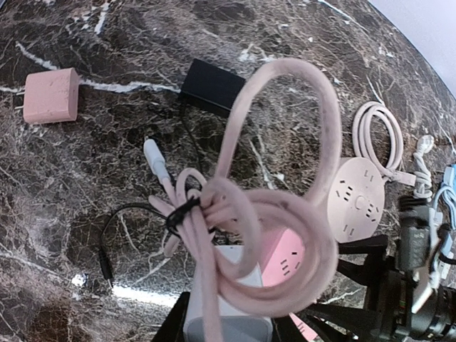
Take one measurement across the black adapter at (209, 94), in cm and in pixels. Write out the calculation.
Physical size ≈ 3.8 cm
Edges: (203, 109), (220, 68)
Size in the image = √((220 − 203)² + (109 − 68)²) = 44 px
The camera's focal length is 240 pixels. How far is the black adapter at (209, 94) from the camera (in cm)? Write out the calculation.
Depth = focal length × physical size ÷ size in the image = 240 × 3.8 ÷ 44 = 20.7 cm
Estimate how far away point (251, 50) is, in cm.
23.0
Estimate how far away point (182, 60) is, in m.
0.209
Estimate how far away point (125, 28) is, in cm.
19.2
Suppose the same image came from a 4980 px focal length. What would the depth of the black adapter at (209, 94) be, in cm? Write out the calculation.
Depth = focal length × physical size ÷ size in the image = 4980 × 3.8 ÷ 44 = 430.1 cm
